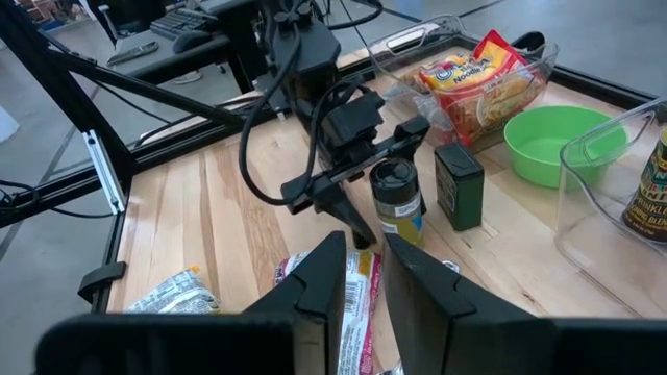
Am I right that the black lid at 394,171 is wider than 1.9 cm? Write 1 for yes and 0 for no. 1
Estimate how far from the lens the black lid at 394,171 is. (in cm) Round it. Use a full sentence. From where the picture was taken, the black lid at 394,171 is about 31 cm away.
